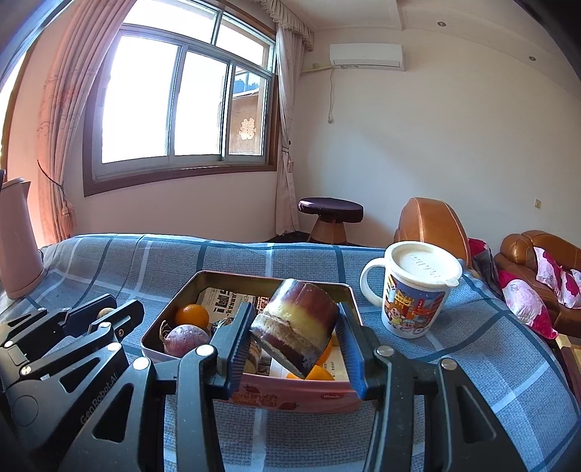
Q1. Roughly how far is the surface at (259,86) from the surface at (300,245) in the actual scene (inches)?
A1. 87.7in.

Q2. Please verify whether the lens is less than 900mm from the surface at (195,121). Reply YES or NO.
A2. NO.

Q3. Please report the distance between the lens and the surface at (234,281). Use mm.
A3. 285mm.

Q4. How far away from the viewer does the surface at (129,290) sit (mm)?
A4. 278mm.

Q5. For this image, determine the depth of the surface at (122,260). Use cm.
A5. 30.5cm.

